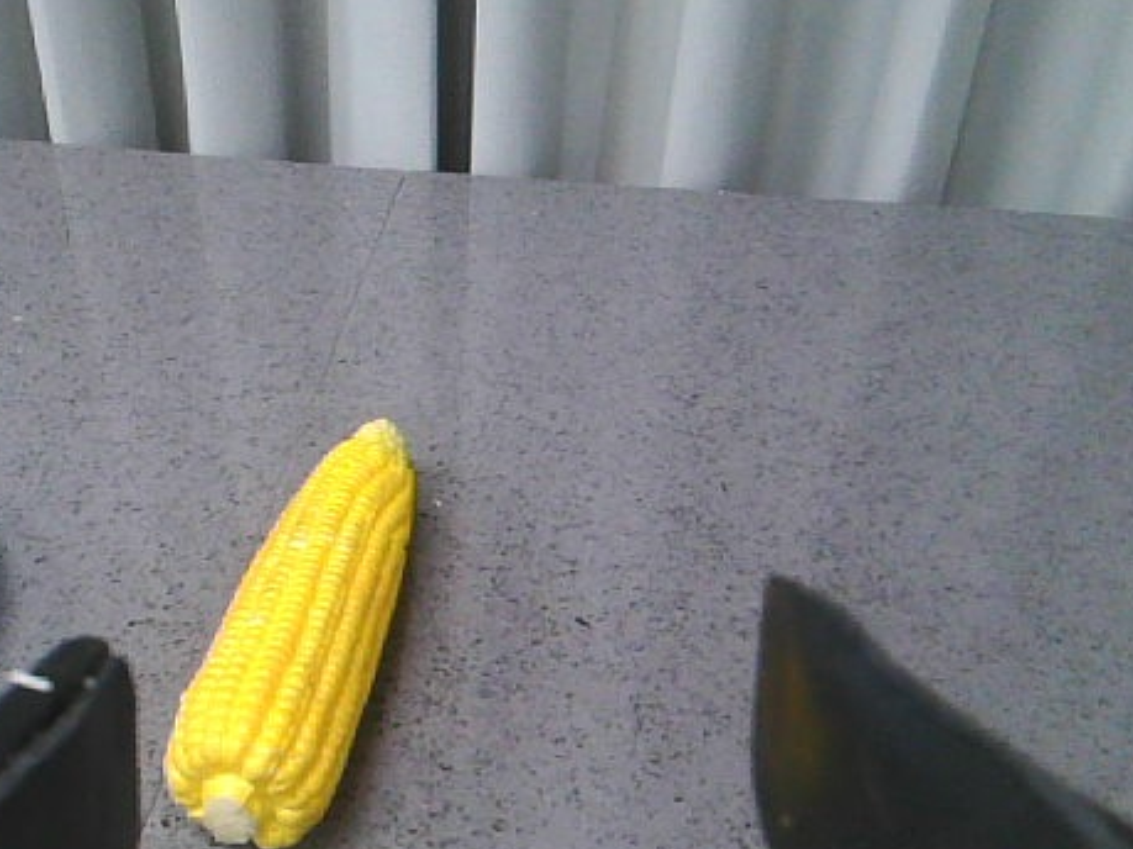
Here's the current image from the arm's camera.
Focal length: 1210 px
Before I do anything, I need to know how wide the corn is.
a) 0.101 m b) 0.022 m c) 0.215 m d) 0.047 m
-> d) 0.047 m
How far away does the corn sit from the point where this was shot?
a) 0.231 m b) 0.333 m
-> b) 0.333 m
